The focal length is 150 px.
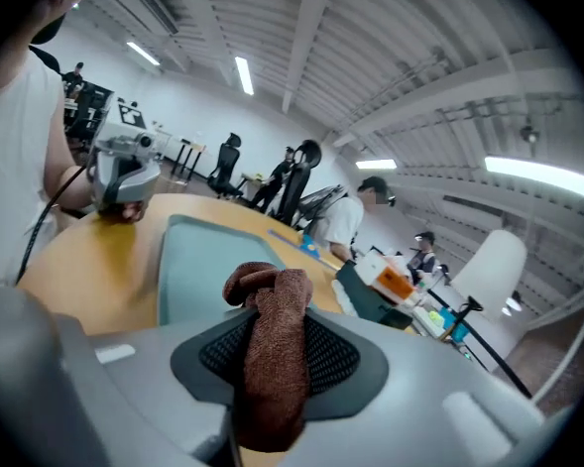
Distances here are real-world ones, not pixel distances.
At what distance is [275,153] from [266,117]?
3.320 ft

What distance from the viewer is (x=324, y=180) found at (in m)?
4.121

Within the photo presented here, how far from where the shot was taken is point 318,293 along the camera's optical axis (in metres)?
0.346

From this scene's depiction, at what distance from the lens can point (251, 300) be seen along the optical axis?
10.6cm

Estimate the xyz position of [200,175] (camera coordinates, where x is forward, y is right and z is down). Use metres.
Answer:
(3.477, -2.428, -1.589)

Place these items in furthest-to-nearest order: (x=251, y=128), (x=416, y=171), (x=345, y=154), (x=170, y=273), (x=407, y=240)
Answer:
(x=407, y=240), (x=345, y=154), (x=251, y=128), (x=416, y=171), (x=170, y=273)

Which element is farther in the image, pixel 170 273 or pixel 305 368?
pixel 170 273

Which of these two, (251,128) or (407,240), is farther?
(407,240)

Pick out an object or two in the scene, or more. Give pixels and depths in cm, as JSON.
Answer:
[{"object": "cloth", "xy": [276, 354], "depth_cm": 6.8}, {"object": "tray", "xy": [201, 269], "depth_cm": 20.1}]

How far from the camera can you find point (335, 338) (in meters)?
0.063

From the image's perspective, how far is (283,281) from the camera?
4.20 inches

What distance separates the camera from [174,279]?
154 millimetres

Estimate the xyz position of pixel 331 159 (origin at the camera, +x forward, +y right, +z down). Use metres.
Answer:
(3.947, 1.133, -2.098)

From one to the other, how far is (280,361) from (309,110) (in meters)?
4.563

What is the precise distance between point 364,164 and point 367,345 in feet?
13.319

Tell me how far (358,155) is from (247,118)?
3.281m

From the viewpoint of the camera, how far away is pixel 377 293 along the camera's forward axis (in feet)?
1.072

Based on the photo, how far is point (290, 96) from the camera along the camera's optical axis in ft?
8.528
